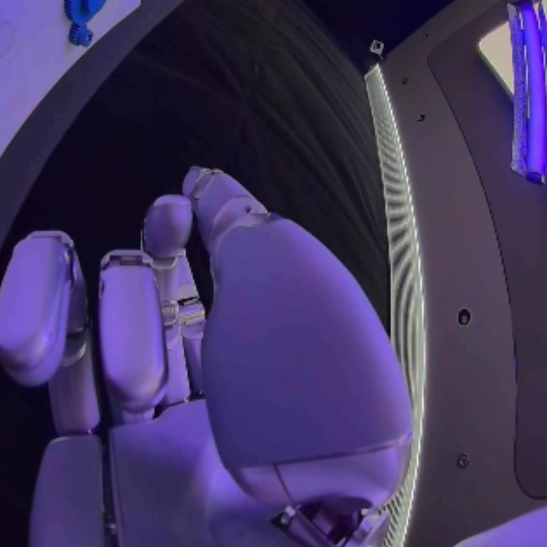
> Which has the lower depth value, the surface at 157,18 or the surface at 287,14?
the surface at 157,18
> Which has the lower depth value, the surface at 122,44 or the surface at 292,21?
the surface at 122,44
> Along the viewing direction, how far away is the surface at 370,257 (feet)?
around 4.7 feet
